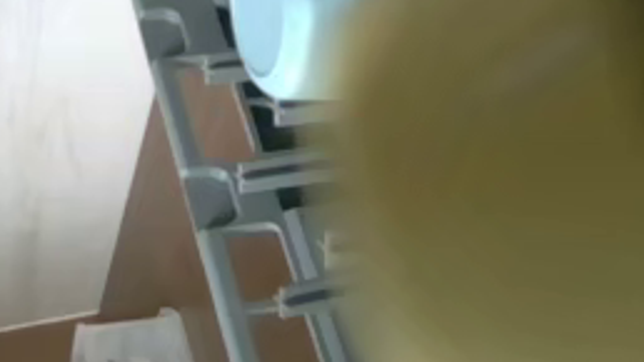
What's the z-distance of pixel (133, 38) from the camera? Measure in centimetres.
about 71.9 centimetres
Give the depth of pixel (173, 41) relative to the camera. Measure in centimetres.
about 41.1 centimetres
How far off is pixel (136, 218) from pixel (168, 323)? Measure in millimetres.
about 190 millimetres
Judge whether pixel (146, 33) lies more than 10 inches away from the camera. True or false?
true
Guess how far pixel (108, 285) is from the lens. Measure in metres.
about 1.259 metres
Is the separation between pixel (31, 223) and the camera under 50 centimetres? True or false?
false
